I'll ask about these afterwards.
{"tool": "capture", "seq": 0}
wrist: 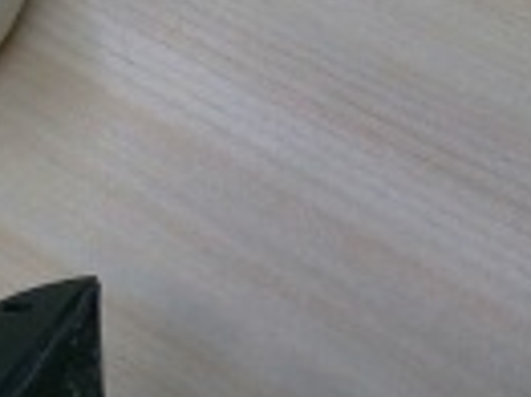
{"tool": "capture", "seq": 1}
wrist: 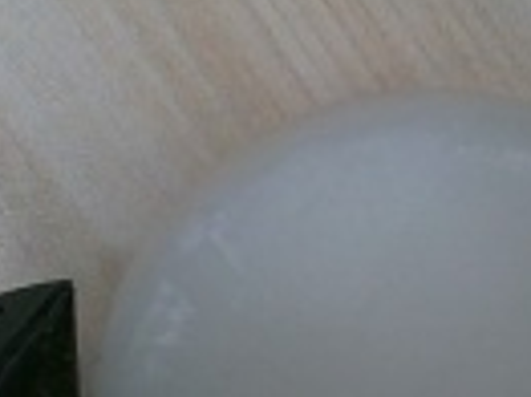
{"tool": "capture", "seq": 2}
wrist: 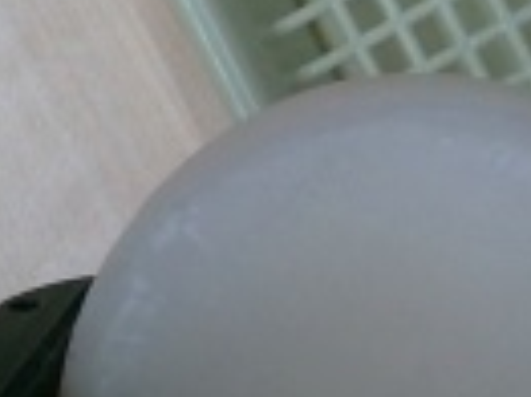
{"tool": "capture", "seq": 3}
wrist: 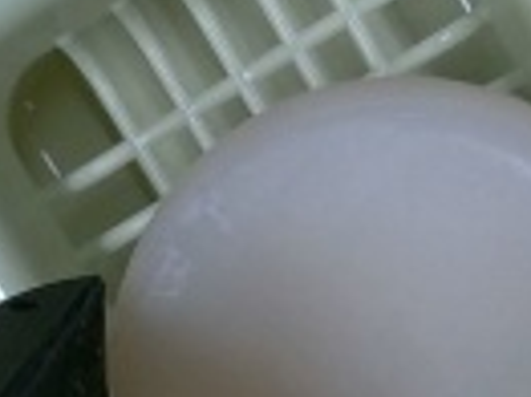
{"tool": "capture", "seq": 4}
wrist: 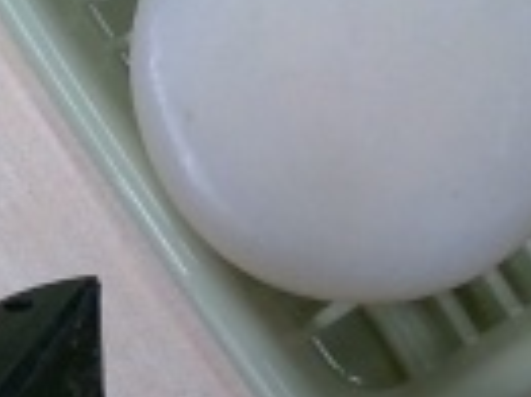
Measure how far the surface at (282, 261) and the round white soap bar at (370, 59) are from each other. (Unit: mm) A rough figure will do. About 30 millimeters
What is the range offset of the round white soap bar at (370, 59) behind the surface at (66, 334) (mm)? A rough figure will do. About 29 millimeters
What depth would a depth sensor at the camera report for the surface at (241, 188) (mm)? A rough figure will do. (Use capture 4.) About 119 millimeters
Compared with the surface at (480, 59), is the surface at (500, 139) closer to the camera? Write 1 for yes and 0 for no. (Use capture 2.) 1
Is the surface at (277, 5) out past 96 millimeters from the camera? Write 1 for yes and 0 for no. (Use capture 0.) 1
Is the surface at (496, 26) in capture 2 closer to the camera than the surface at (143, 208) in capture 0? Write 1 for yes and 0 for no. 0
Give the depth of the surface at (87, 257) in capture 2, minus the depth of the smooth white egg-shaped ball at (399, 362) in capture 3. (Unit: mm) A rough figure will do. 117 millimeters
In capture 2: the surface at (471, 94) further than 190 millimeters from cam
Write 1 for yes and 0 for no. 0
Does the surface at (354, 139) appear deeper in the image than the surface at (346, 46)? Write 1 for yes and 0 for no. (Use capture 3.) 0
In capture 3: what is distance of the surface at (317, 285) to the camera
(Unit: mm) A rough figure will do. About 75 millimeters
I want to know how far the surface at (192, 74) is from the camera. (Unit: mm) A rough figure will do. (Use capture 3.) About 125 millimeters
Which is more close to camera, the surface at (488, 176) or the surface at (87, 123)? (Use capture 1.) The surface at (488, 176)
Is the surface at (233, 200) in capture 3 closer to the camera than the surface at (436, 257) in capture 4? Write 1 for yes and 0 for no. 1
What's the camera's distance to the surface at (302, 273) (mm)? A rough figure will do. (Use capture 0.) About 127 millimeters
